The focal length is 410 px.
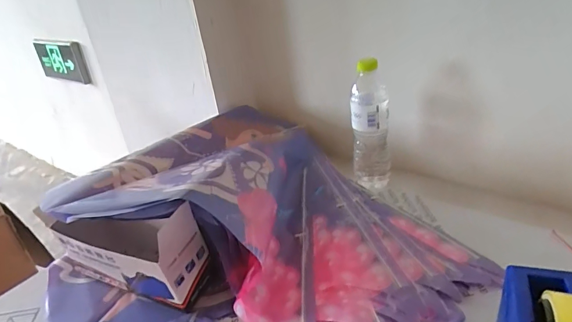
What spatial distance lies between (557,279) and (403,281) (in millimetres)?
163

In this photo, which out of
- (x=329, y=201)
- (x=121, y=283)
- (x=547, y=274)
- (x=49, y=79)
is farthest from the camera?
(x=49, y=79)

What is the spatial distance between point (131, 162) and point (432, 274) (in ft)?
1.526

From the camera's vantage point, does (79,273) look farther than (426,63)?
No

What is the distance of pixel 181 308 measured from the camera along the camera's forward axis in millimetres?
534

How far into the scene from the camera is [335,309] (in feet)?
1.625

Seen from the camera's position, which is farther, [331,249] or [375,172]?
[375,172]

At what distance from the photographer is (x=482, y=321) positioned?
0.477m

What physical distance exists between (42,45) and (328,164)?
4.433 feet

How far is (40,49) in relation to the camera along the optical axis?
1603mm

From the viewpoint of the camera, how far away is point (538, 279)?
0.393 m

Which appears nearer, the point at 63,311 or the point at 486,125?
the point at 63,311

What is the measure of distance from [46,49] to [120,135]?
403 millimetres

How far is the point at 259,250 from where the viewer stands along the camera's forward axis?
480 millimetres

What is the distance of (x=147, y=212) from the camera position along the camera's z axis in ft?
1.585

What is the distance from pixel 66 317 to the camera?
0.563 m

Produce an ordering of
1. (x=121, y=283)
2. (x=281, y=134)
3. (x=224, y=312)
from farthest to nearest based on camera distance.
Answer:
(x=281, y=134) > (x=121, y=283) > (x=224, y=312)

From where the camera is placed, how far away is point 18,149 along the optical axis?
2291 millimetres

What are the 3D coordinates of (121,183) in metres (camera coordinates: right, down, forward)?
(-0.239, 0.032, 0.593)

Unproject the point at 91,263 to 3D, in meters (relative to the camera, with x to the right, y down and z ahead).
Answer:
(-0.271, 0.142, 0.570)

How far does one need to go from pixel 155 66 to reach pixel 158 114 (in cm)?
27.4

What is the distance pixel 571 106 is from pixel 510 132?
0.309 ft

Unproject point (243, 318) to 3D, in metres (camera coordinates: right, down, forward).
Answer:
(-0.052, 0.195, 0.506)
